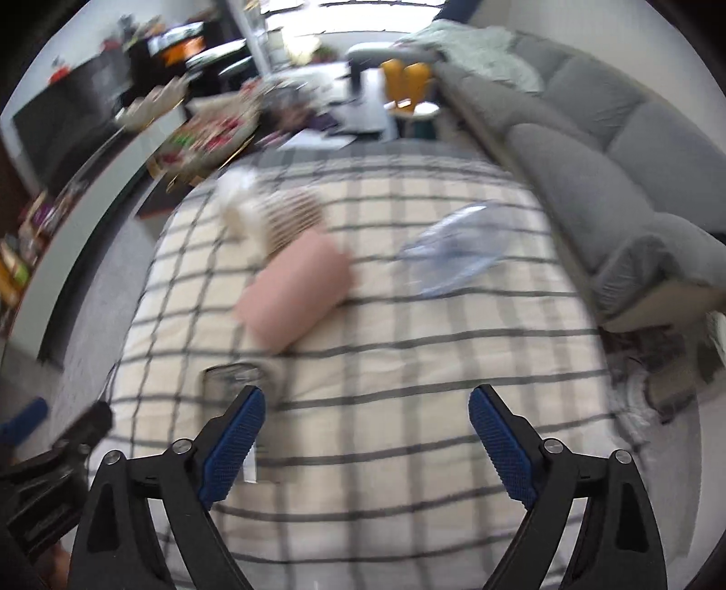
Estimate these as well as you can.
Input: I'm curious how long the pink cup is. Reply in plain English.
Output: The true length of the pink cup, not its pixel size, is 9.9 cm.
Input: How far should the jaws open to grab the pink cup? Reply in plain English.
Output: Edge to edge, the pink cup spans 6.8 cm.
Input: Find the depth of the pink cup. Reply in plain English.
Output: The pink cup sits 22.6 cm from the camera.
